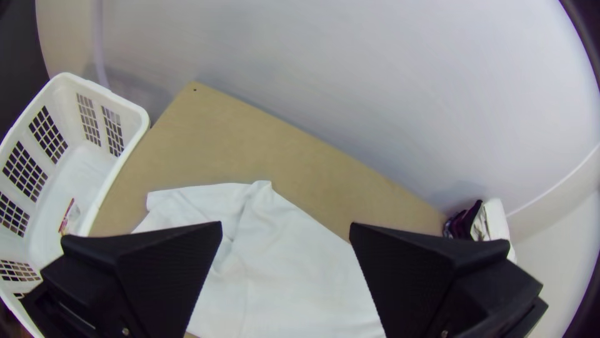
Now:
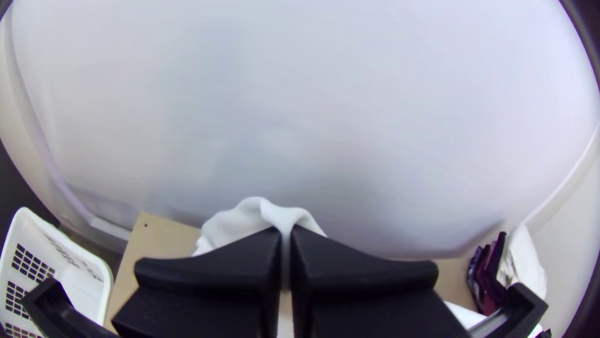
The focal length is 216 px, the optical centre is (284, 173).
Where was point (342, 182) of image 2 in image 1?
[358, 86]
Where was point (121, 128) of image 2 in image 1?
[209, 9]
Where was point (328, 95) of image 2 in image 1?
[363, 20]
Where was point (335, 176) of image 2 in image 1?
[354, 80]
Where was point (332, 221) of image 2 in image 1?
[342, 124]
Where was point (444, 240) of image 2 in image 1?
[428, 189]
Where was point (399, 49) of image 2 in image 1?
[408, 6]
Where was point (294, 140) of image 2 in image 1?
[334, 43]
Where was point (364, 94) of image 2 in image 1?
[384, 26]
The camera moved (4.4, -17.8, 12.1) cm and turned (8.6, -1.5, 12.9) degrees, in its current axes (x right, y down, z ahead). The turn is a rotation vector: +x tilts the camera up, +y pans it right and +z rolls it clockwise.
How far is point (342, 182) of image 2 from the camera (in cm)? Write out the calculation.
Match in image 1: (358, 86)
Lens distortion: too large to triangulate
Depth by eye ≈ 34.5 cm
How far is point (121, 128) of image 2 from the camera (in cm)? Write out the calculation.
Match in image 1: (209, 9)
Lens distortion: too large to triangulate
Depth by eye ≈ 27.0 cm
